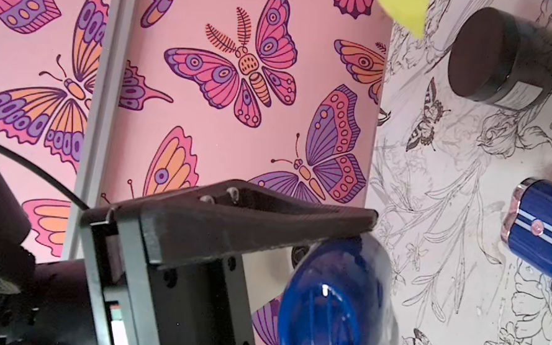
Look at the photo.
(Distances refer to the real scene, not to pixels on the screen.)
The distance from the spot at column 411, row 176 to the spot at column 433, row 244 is 9.6 cm.
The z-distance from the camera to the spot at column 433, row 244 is 44.2 cm.
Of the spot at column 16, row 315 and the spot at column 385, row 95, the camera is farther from the spot at column 385, row 95.
